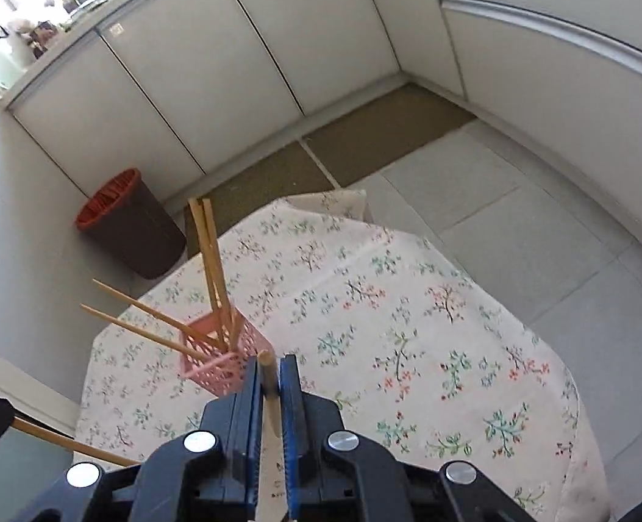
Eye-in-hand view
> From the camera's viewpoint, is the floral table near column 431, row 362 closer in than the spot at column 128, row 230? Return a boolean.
true
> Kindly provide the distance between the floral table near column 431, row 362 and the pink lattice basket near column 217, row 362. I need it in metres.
0.223 m
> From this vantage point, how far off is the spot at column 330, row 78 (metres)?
1.201 m
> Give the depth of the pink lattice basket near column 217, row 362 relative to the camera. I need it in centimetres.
35.9 cm
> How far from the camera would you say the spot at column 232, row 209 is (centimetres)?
121.4 cm
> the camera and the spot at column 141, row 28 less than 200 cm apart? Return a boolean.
true
